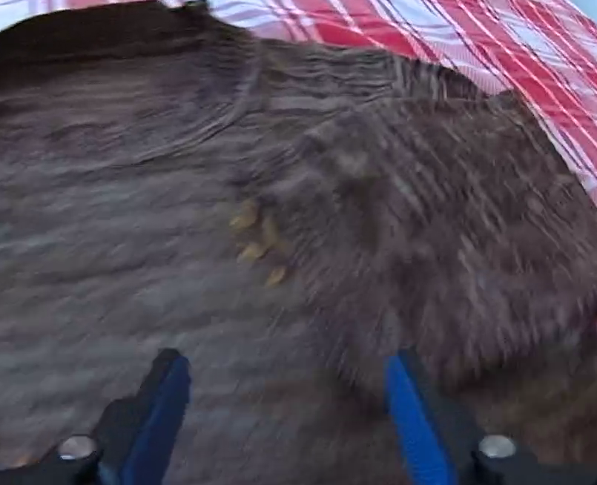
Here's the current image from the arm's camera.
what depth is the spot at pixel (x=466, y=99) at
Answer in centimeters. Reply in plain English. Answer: The depth at the spot at pixel (x=466, y=99) is 25.9 cm.
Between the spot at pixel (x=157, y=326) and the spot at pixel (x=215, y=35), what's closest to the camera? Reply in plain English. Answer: For the spot at pixel (x=157, y=326) versus the spot at pixel (x=215, y=35), closer to the camera is the spot at pixel (x=157, y=326).
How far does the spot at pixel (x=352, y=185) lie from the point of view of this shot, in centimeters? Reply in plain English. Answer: The spot at pixel (x=352, y=185) sits 20.2 cm from the camera.
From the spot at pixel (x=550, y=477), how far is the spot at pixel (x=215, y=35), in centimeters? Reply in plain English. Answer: The 3D distance between the spot at pixel (x=550, y=477) and the spot at pixel (x=215, y=35) comes to 24.5 cm.
